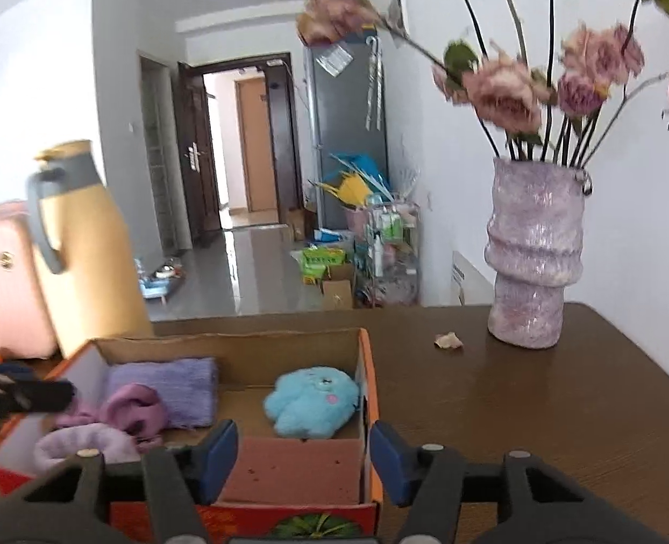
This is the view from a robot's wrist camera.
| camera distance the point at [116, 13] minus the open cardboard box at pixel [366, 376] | 2.076 m |
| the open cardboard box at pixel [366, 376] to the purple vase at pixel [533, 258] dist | 0.268 m |
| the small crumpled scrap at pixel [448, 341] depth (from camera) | 0.507 m |
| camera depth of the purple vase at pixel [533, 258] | 0.447 m |
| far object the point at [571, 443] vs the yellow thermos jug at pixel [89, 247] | the yellow thermos jug at pixel [89, 247] |
